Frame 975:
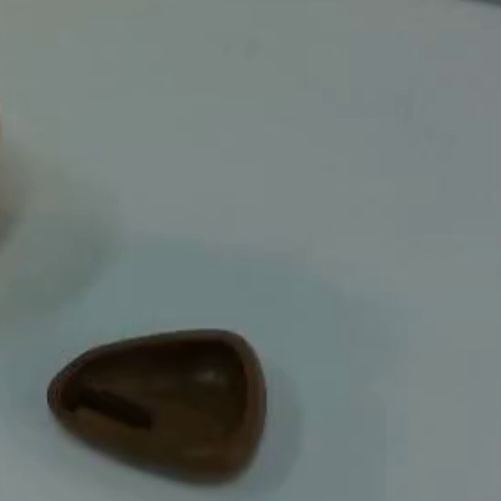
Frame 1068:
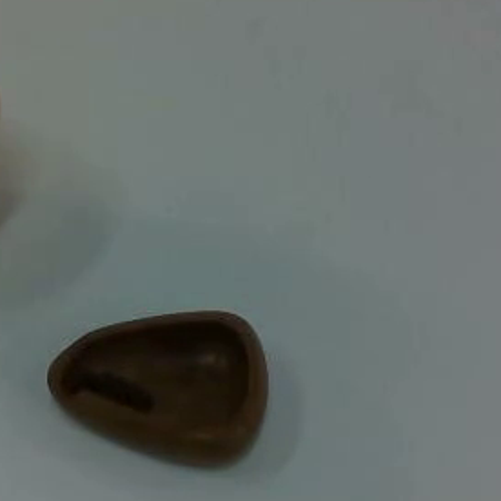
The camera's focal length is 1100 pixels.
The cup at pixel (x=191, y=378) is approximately 6.4 centimetres in width.
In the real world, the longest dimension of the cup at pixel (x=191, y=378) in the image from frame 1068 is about 9.4 centimetres.
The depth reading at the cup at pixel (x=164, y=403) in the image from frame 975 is 49.5 centimetres.
